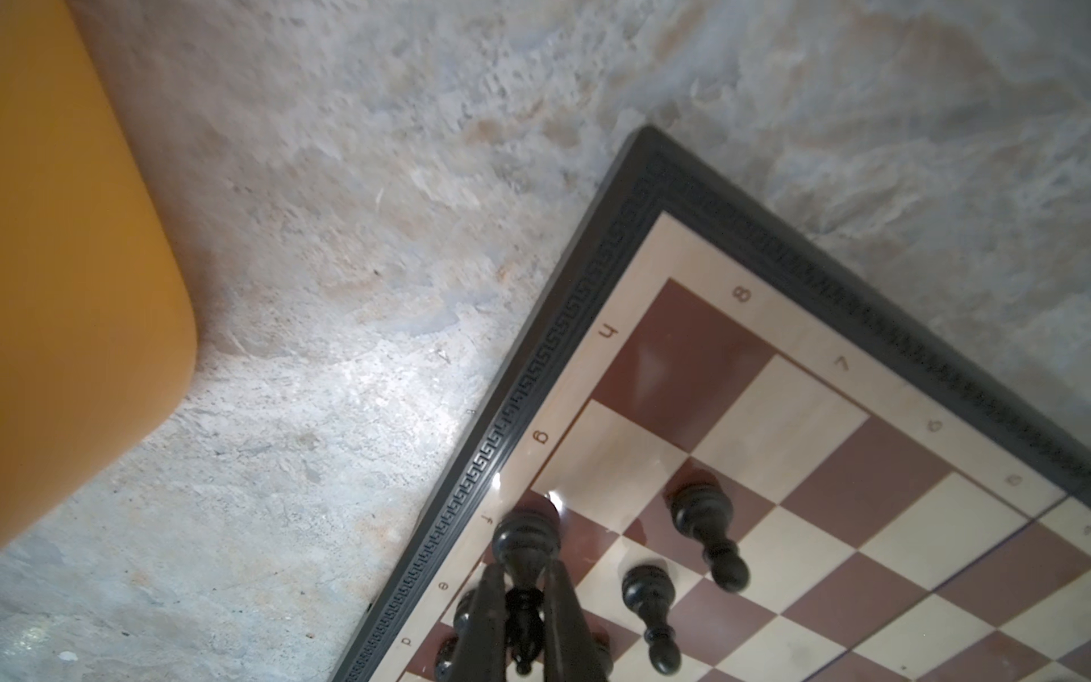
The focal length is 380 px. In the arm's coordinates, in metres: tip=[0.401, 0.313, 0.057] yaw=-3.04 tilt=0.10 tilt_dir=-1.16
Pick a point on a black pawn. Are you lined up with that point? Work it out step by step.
Black pawn: pixel (702, 510)
Going straight down, the gripper lands at: (522, 542)
Error right in the image ≈ 0.048 m
Error up in the image ≈ 0.012 m
Image right, in the arm's axes = (cos(yaw), sin(yaw)) = (cos(-3.04), sin(-3.04)) = (-0.995, -0.101)
Image up, in the arm's axes = (-sin(yaw), cos(yaw)) = (0.101, -0.995)
Move = error right × image right + error up × image up = 0.048 × (-0.995, -0.101) + 0.012 × (0.101, -0.995) = (-0.047, -0.017) m
Target = tip + move = (0.401, 0.313) + (-0.047, -0.017) = (0.354, 0.296) m
Distance to move = √((-0.047)² + (-0.017)²) = 0.050 m
Lined up (within 0.02 m)? 0.050 ≥ 0.02, so no
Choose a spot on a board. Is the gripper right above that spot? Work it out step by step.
Board: pixel (710, 356)
Going straight down, the gripper lands at: (522, 542)
Error right in the image ≈ 0.045 m
Error up in the image ≈ 0.051 m
Image right, in the arm's axes = (cos(yaw), sin(yaw)) = (cos(-3.04), sin(-3.04)) = (-0.995, -0.101)
Image up, in the arm's axes = (-sin(yaw), cos(yaw)) = (0.101, -0.995)
Move = error right × image right + error up × image up = 0.045 × (-0.995, -0.101) + 0.051 × (0.101, -0.995) = (-0.040, -0.055) m
Target = tip + move = (0.401, 0.313) + (-0.040, -0.055) = (0.361, 0.258) m
Distance to move = √((-0.040)² + (-0.055)²) = 0.068 m
Lined up (within 0.02 m)? 0.068 ≥ 0.02, so no
